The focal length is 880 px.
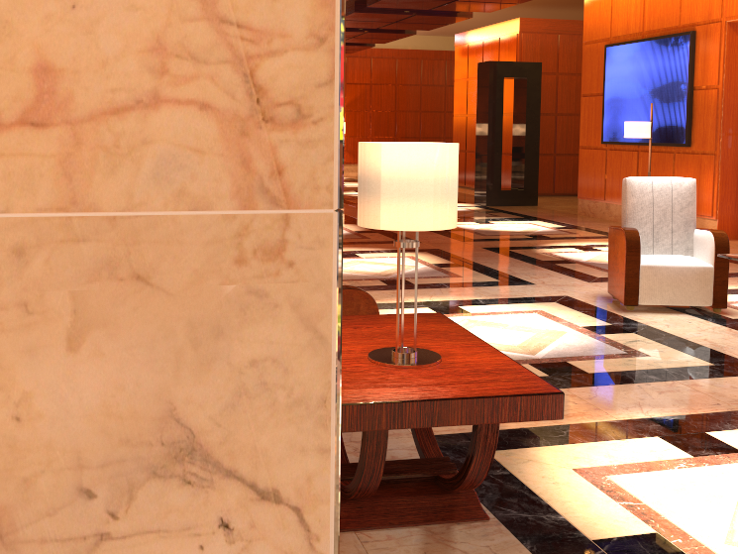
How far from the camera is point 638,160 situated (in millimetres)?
12345

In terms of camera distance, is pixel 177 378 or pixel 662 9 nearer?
pixel 177 378

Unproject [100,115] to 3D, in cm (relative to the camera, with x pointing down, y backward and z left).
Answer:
(-22, -118, 37)

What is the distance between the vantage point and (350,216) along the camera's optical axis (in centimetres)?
1318

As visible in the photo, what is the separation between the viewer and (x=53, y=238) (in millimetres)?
1187

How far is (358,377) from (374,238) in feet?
25.7

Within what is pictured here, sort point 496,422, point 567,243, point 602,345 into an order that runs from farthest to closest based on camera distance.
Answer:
point 567,243, point 602,345, point 496,422

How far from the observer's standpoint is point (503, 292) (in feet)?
23.7

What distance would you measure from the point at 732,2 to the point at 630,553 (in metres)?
9.19

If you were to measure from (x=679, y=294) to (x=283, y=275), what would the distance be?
575cm

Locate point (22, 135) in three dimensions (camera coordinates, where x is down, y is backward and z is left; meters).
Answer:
(-0.19, -1.15, 0.47)

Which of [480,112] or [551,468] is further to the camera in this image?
[480,112]

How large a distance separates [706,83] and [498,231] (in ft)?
10.2

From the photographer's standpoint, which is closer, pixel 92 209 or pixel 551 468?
pixel 92 209

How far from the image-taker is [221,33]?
1205 millimetres

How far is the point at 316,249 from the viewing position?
4.26 feet

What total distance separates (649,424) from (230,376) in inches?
126

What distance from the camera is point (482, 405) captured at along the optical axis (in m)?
2.64

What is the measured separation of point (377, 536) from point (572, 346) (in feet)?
9.43

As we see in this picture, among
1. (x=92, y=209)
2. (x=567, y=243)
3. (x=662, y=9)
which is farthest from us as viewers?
(x=662, y=9)

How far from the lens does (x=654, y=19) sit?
38.6 ft

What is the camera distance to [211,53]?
1.21 meters

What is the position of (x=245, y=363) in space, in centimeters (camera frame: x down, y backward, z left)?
(13, -129, 18)
